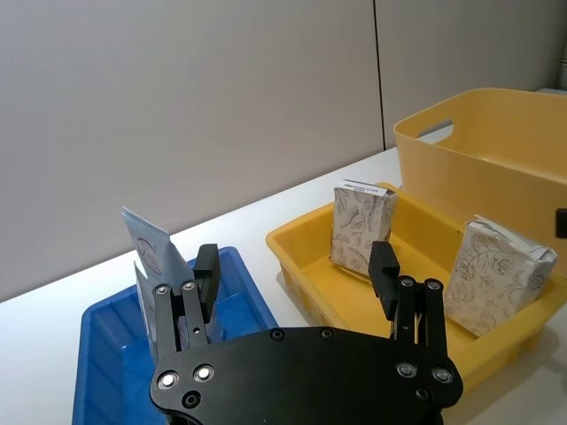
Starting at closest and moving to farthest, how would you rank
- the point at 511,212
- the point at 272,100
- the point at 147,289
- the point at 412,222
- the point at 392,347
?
the point at 392,347
the point at 147,289
the point at 511,212
the point at 412,222
the point at 272,100

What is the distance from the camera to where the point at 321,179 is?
0.660m

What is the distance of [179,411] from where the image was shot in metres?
0.100

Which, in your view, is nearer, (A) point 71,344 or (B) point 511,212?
(B) point 511,212

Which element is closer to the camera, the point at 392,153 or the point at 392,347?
the point at 392,347

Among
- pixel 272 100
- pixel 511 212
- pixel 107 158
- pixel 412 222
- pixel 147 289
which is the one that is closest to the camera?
pixel 147 289

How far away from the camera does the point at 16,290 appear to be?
50.3cm

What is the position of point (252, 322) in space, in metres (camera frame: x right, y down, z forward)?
(-0.035, 0.125, 0.397)

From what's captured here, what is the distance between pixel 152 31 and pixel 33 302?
40.6 cm

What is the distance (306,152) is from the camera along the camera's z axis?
636 mm

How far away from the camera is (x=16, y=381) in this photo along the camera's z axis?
0.383 metres

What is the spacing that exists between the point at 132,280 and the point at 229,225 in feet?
0.555

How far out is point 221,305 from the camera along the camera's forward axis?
0.426 meters

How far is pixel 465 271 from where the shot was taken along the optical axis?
305 mm

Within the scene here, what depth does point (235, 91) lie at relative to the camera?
526 millimetres

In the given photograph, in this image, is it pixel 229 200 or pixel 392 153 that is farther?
pixel 392 153

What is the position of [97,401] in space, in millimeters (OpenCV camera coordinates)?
(-163, 166, 304)

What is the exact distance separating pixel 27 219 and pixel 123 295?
0.201 metres

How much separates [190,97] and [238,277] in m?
0.275

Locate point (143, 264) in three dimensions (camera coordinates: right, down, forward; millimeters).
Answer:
(-122, 45, 306)

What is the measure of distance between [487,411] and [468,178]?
0.741 feet

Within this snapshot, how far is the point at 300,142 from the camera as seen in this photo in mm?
622

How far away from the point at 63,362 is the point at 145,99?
1.121ft
